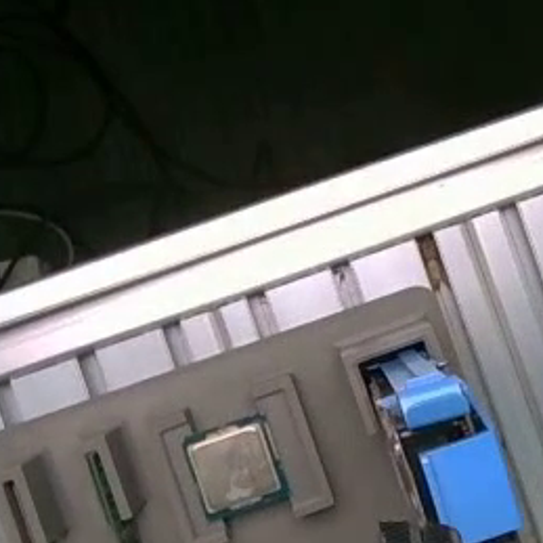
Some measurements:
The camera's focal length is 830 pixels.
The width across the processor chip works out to 3.4 cm.
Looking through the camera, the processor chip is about 34.7 cm away.
